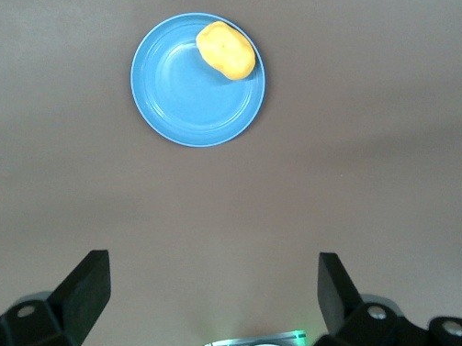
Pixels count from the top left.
Question: Calculate the end-effector-frame translation, excluding approach, that aligns the gripper with the light-blue plate seen at x=198, y=108. [cm] Use a full sentence.
Answer: Getting the TCP in line with the light-blue plate seen at x=198, y=108 takes 5.2 cm left and 4.8 cm up.

Question: Would moving the gripper 20 cm in its pointing direction leave it still before the lumpy yellow potato seen at x=223, y=46? (Y/N)
Answer: Y

Question: Please estimate how far the light-blue plate seen at x=198, y=108 lies ahead of the gripper tips along its pointing axis. [cm] Use a full sentence.
Answer: Projected onto the approach axis, the distance from the fingertips to the light-blue plate seen at x=198, y=108 comes to 40.2 cm.

